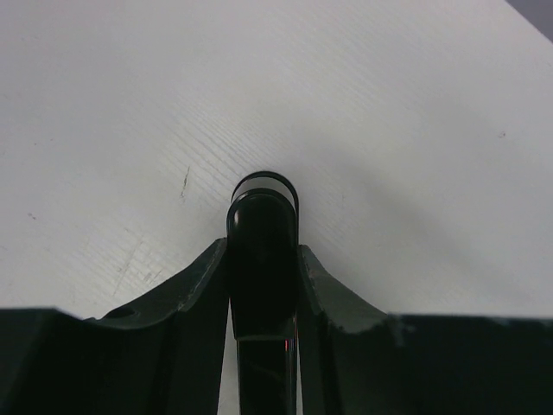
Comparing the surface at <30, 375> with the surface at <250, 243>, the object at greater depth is the surface at <250, 243>.
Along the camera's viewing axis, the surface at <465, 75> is 0.185 meters out.
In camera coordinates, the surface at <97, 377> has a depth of 0.036 meters.
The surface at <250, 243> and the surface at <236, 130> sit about 0.077 meters from each other.
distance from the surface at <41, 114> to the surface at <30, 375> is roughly 0.201 meters
